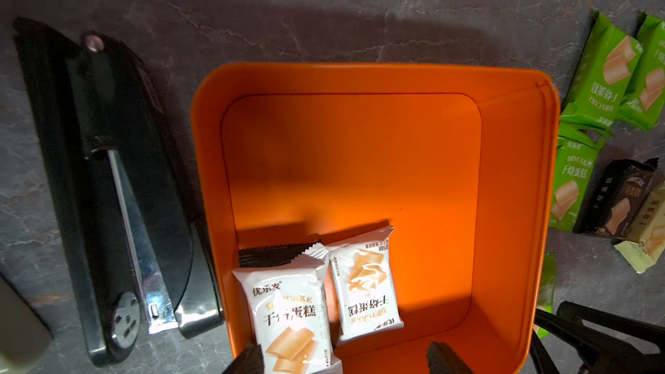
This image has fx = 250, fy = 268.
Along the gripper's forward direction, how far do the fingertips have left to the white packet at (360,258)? 75 mm
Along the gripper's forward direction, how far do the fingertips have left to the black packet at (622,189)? 145 mm
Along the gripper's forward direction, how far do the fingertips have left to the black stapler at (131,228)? 46 mm
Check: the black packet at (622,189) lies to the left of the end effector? No
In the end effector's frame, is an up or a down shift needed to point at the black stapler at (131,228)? Up
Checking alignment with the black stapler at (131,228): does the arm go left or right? Left
